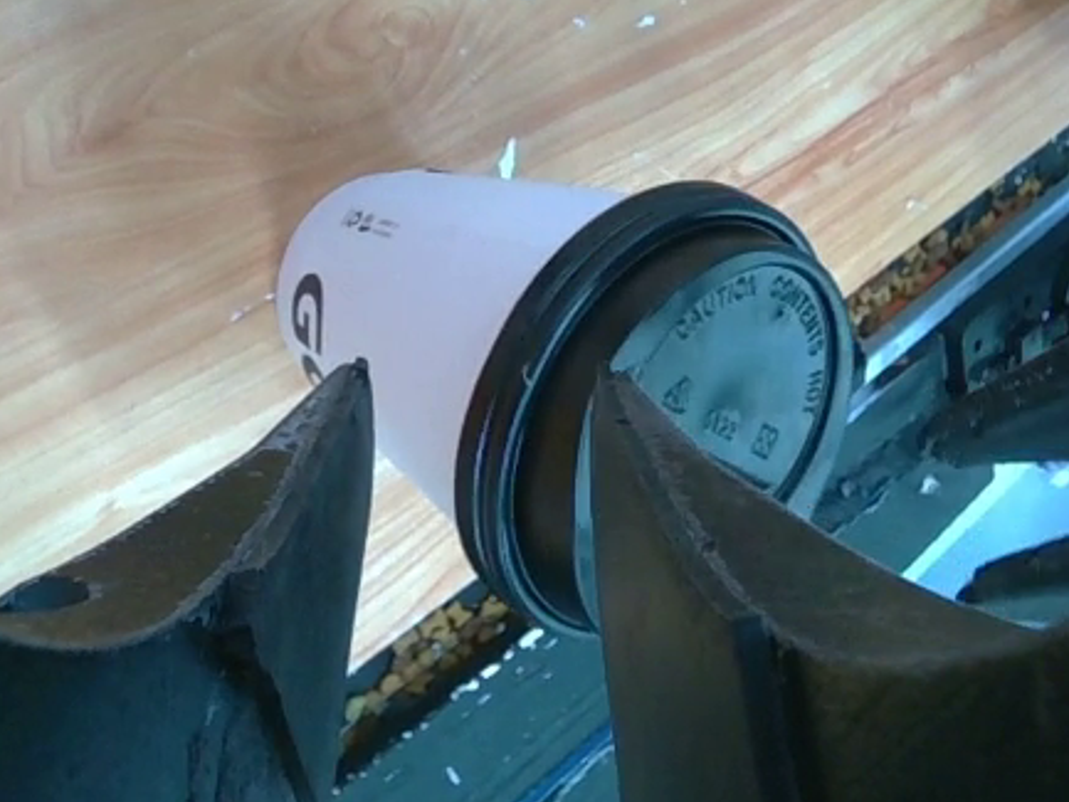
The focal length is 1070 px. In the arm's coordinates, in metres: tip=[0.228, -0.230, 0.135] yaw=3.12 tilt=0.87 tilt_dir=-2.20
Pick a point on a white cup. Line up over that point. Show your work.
White cup: pixel (423, 245)
Where the gripper would land: (177, 239)
Offset right in the picture ≈ 0.031 m
Offset up in the picture ≈ 0.006 m
Picture right, in the arm's axes = (cos(yaw), sin(yaw)) = (cos(3.12), sin(3.12)) = (-1.000, 0.022)
Picture up, in the arm's axes = (-sin(yaw), cos(yaw)) = (-0.022, -1.000)
Move = offset right × picture right + offset up × picture up = 0.031 × (-1.000, 0.022) + 0.006 × (-0.022, -1.000) = (-0.031, -0.005) m
Goal = tip + move = (0.228, -0.230) + (-0.031, -0.005) = (0.197, -0.235) m
Length of the move = √((-0.031)² + (-0.005)²) = 0.031 m
Lined up to begin with (within 0.02 m)? 0.031 ≥ 0.02, so no
